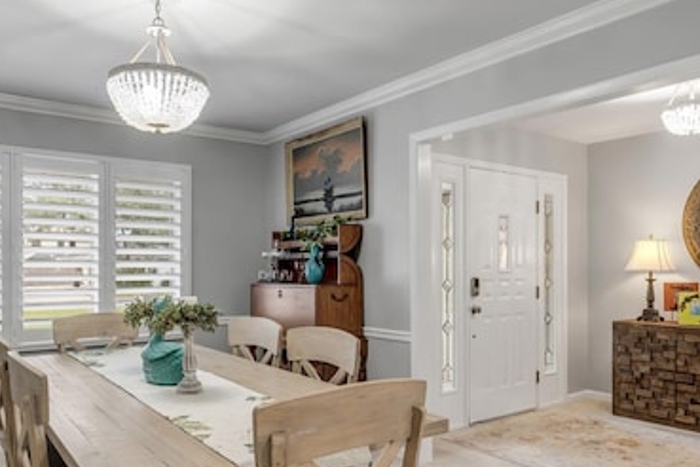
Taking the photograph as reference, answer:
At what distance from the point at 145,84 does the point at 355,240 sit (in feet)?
7.22

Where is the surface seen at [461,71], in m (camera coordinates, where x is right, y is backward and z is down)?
(0.67, -3.55, -0.98)

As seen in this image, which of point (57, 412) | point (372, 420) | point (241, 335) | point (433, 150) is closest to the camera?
point (372, 420)

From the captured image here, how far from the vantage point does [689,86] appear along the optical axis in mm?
4044

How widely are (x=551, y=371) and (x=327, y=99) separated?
3.33 meters

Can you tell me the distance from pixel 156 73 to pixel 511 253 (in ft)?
12.2

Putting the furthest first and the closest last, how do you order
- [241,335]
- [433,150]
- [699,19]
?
[433,150], [241,335], [699,19]

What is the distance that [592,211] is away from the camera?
586cm

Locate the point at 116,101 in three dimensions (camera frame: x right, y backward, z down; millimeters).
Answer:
(-1012, -2357, -564)

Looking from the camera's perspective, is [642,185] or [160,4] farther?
[642,185]

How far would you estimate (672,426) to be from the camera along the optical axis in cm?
460

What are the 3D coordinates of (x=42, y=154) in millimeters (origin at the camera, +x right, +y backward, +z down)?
(-2331, -4058, -591)

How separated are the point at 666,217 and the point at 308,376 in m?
4.15

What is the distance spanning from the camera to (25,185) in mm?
3967

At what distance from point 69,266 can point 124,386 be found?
2.22m

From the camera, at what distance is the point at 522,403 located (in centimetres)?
508

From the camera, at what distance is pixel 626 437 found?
4.38 m

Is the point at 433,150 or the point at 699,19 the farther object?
the point at 433,150

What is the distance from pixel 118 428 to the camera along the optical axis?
1.71 m

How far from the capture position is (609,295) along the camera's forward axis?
566cm

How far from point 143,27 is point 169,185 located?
195 cm

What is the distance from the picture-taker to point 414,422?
58.0 inches
